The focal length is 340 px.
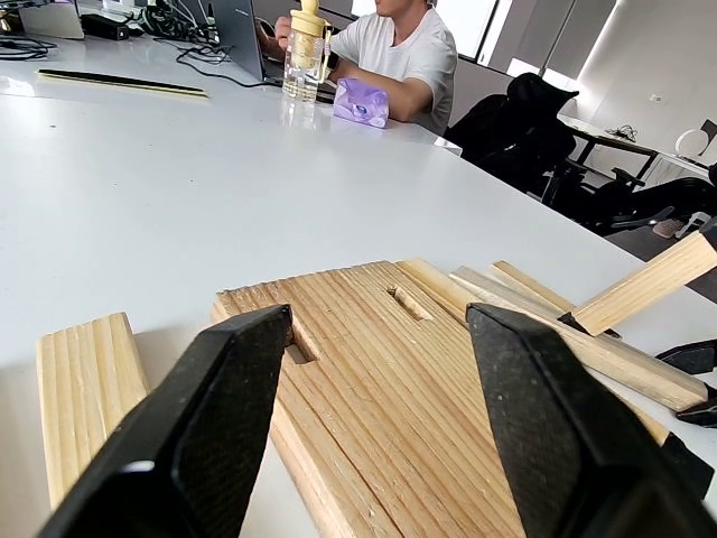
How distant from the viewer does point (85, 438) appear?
12.4 centimetres

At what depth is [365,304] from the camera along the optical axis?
22.1cm

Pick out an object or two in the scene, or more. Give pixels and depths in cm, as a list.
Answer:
- seat board (381,381): 17.2 cm

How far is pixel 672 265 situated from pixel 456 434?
0.202 meters

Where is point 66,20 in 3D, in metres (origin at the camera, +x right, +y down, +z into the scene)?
(-0.574, -0.513, 0.626)

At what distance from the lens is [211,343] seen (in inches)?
2.71

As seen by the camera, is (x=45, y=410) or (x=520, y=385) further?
(x=45, y=410)

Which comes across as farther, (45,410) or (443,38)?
(443,38)

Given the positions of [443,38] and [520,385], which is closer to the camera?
[520,385]

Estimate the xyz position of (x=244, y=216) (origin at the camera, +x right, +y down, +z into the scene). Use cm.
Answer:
(-11.6, -6.9, 31.6)

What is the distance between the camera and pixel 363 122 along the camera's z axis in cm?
73.8

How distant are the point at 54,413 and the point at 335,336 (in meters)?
0.120

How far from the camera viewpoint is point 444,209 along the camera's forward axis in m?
0.474

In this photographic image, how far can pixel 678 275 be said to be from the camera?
23.1 cm

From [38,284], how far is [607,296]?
1.245 feet

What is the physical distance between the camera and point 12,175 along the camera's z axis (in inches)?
10.46

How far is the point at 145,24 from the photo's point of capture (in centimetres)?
86.4

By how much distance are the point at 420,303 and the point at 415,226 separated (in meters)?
0.184
